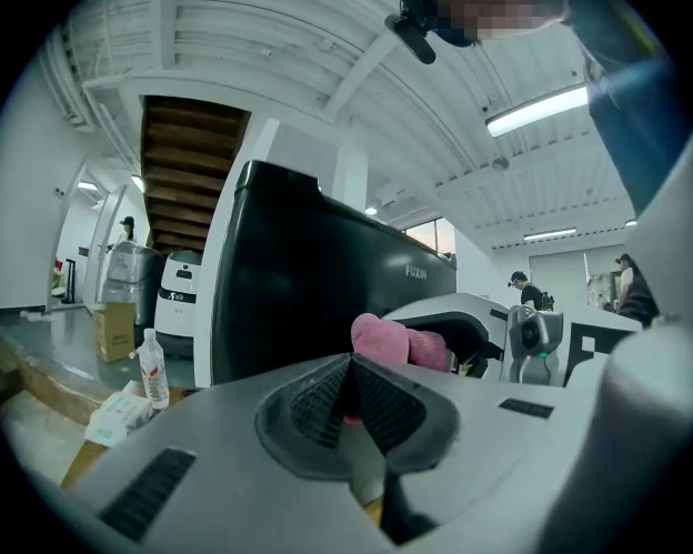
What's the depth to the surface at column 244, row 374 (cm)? 11.0 cm
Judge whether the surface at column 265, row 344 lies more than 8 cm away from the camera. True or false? true
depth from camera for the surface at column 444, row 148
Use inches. 61.6 in
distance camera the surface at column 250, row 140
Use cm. 107.4 cm
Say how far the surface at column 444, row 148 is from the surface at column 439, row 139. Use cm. 16.6 cm
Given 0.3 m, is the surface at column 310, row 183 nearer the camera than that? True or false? true
